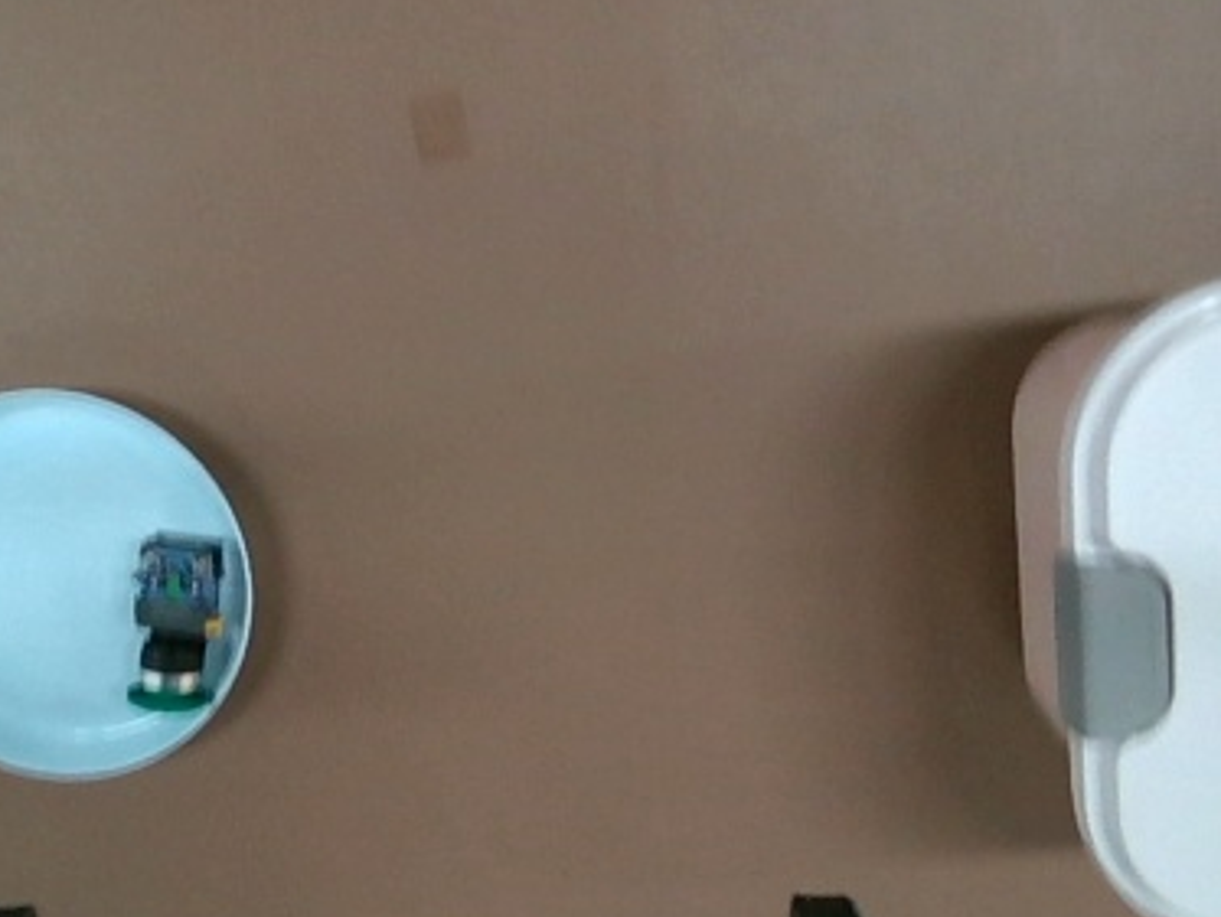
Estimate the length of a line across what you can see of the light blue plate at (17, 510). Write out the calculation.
Physical span ≈ 18.6 cm
Edge pixels: (55, 389), (55, 778)
Apparent span = 778 - 389 = 389 px
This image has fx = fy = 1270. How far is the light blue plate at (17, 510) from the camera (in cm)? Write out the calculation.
Distance from the camera = focal length · physical span / apparent span = 1270 · 18.6 / 389 = 60.7 cm
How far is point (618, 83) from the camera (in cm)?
55.4
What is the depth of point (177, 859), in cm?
62.2
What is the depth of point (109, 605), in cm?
59.8
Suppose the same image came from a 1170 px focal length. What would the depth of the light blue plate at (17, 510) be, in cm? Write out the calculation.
Distance from the camera = focal length · physical span / apparent span = 1170 · 18.6 / 389 = 55.9 cm
